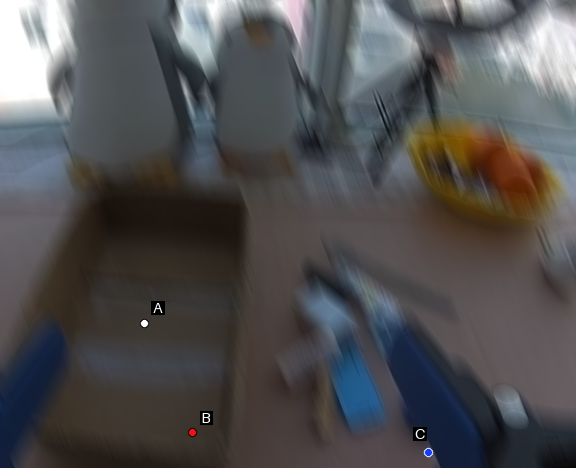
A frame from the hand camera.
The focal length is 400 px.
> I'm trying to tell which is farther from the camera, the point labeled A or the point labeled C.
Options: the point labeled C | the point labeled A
the point labeled A
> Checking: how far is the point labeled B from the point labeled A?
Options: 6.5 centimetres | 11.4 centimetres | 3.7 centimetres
11.4 centimetres
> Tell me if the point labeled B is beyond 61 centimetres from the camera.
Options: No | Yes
No
